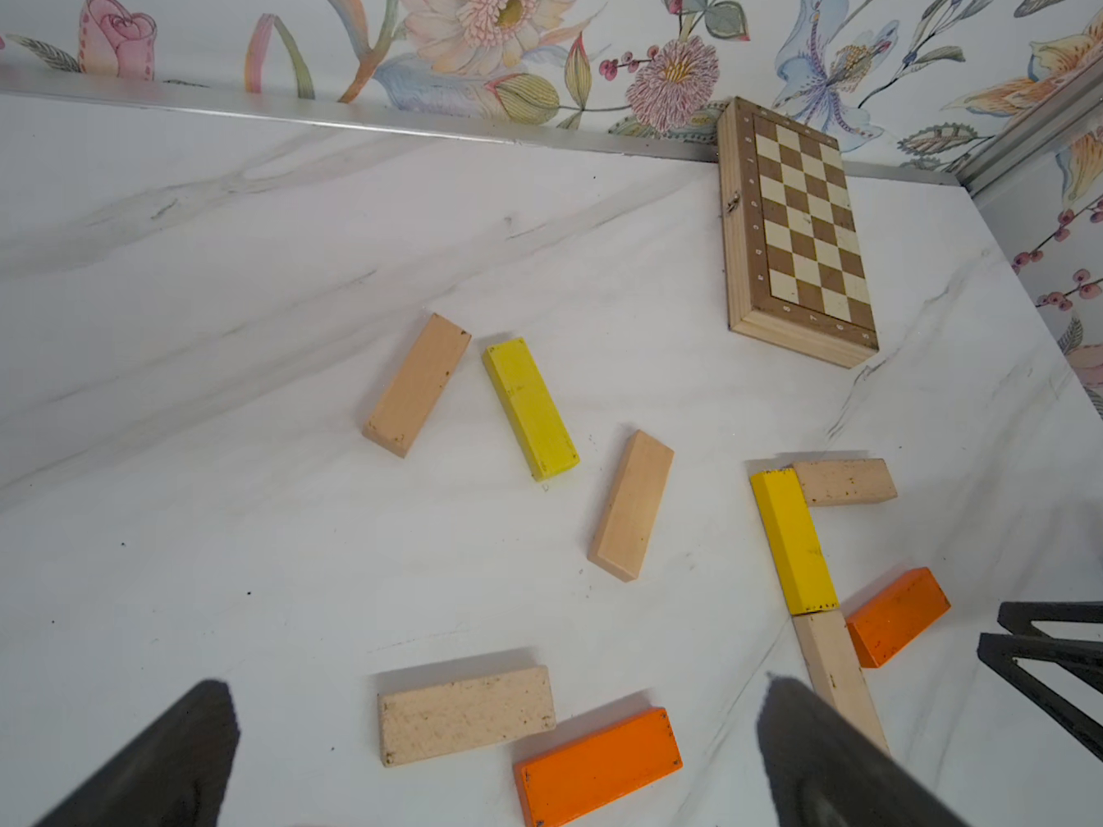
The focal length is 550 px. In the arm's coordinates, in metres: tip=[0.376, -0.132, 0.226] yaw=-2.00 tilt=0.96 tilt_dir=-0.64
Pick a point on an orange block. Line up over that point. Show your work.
Orange block: pixel (587, 774)
Spot straight below the gripper: (384, 700)
Offset right in the picture: about 0.104 m
Offset up in the picture: about -0.033 m
Picture right, in the arm's axes = (cos(yaw), sin(yaw)) = (cos(-2.00), sin(-2.00)) = (-0.416, -0.909)
Picture up, in the arm's axes = (-sin(yaw), cos(yaw)) = (0.909, -0.416)
Move = offset right * picture right + offset up * picture up = 0.104 * (-0.416, -0.909) + (-0.033) * (0.909, -0.416) = (-0.073, -0.081) m
Target = tip + move = (0.376, -0.132) + (-0.073, -0.081) = (0.303, -0.213) m
Length of the move = sqrt((-0.073)^2 + (-0.081)^2) = 0.109 m
Lined up before the move (within 0.02 m)? 0.109 >= 0.02, so no
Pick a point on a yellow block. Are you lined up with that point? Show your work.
Yellow block: pixel (510, 367)
Spot straight below the gripper: (384, 700)
Offset right in the picture: about 0.065 m
Offset up in the picture: about 0.183 m
Picture right, in the arm's axes = (cos(yaw), sin(yaw)) = (cos(-2.00), sin(-2.00)) = (-0.416, -0.909)
Picture up, in the arm's axes = (-sin(yaw), cos(yaw)) = (0.909, -0.416)
Move = offset right * picture right + offset up * picture up = 0.065 * (-0.416, -0.909) + 0.183 * (0.909, -0.416) = (0.139, -0.135) m
Target = tip + move = (0.376, -0.132) + (0.139, -0.135) = (0.515, -0.267) m
Length of the move = sqrt(0.139^2 + (-0.135)^2) = 0.194 m
Lined up (within 0.02 m)? 0.194 >= 0.02, so no
